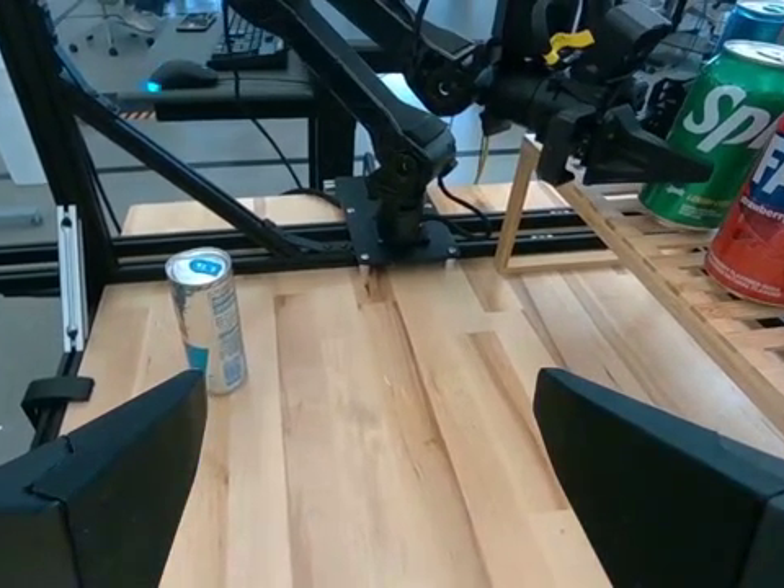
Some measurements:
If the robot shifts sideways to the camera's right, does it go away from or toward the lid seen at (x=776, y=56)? toward
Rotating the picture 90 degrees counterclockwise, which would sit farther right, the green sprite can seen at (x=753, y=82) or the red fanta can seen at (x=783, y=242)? the red fanta can
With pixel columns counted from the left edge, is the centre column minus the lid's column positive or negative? negative
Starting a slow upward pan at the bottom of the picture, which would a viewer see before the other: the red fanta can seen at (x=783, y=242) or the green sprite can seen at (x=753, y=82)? the red fanta can
